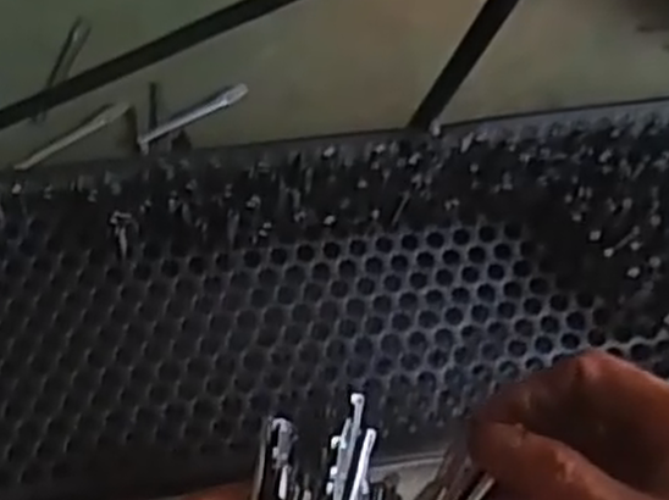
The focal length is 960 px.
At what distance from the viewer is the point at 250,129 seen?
19.72 inches

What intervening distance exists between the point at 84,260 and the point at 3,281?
0.036 metres

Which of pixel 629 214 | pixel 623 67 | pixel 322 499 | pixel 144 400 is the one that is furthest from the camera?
pixel 623 67

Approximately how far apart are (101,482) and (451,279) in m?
0.173

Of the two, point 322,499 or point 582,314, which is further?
point 582,314

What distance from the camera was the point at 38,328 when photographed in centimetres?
38.9

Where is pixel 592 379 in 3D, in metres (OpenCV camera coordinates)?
(0.085, 0.044, 0.338)

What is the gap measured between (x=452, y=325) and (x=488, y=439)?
8.5cm

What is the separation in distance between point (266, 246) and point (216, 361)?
55 mm

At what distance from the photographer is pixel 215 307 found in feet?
1.319

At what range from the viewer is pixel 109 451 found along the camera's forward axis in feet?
1.228

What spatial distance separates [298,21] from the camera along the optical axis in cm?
53.3

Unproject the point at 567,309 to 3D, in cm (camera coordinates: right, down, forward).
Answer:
(9.8, 2.6, 43.3)

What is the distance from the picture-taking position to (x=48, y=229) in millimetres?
400

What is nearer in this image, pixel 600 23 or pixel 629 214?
pixel 629 214

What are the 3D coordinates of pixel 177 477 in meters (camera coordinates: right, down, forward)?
(-0.063, 0.091, 0.376)

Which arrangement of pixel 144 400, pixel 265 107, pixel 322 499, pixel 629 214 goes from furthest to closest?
1. pixel 265 107
2. pixel 629 214
3. pixel 144 400
4. pixel 322 499

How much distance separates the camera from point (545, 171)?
1.427 ft

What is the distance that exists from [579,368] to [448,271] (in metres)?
0.100

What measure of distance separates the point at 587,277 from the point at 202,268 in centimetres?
16.8

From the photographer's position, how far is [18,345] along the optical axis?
0.384 metres

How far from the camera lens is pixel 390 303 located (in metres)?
0.417

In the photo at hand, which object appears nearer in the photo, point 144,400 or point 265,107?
point 144,400
